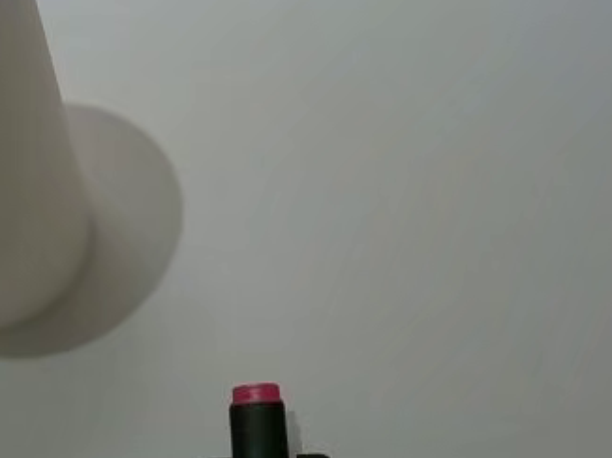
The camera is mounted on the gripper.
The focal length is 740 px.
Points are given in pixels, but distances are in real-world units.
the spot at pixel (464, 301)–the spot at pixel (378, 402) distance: 4 cm
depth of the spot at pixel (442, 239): 24 cm
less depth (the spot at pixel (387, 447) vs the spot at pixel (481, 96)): the spot at pixel (387, 447)
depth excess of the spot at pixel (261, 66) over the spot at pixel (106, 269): 4 cm
